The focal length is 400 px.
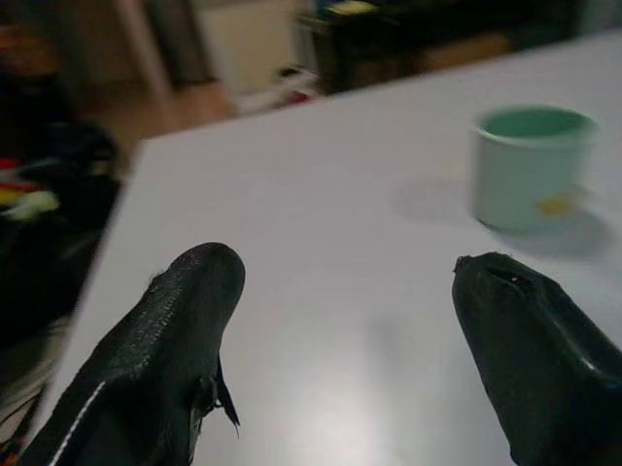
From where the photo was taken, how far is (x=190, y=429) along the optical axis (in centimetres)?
7.1

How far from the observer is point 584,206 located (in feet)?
1.10

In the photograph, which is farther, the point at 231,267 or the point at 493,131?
the point at 493,131

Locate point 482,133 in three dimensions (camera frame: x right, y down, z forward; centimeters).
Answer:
(12.7, -7.6, 29.8)

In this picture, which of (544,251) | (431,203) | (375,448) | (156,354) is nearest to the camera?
(156,354)

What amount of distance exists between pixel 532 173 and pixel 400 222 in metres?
0.12

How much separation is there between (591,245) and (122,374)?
33.7 cm

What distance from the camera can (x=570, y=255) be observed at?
11.47 inches

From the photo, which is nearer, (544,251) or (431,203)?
(544,251)

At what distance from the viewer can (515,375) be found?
0.244 ft

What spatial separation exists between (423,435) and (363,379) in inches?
1.75

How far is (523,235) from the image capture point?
0.31m

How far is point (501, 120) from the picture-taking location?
317 millimetres

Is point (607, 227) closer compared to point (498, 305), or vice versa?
point (498, 305)

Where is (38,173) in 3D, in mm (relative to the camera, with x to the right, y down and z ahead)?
(-674, -148, 960)

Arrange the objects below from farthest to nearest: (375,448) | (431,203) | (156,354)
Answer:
(431,203) → (375,448) → (156,354)

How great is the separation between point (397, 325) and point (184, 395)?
20.9 centimetres

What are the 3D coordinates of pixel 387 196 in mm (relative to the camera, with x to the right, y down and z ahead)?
(72, -37, 392)

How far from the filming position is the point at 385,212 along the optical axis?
371 mm

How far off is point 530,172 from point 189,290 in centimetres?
27.1

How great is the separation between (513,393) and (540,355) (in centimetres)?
1.2

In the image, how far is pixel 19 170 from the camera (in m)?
0.97

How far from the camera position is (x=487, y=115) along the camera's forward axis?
0.32 metres
